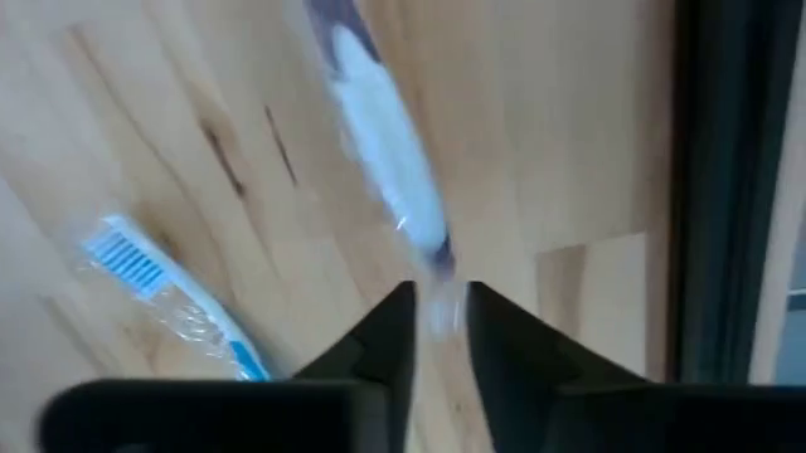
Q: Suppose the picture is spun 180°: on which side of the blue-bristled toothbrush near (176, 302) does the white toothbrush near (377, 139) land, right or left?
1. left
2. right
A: 1
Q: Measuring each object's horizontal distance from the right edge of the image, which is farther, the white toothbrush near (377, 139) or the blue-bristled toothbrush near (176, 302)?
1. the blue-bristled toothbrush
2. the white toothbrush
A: 1
